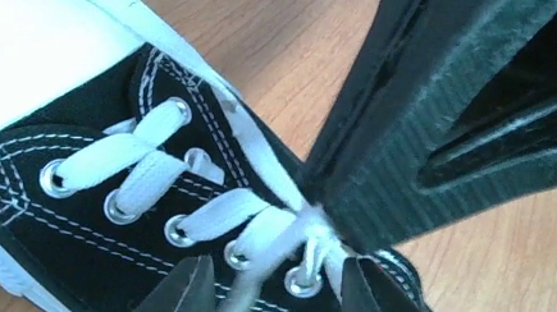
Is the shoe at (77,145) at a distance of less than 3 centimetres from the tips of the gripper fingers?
No.

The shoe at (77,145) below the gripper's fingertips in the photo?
No.

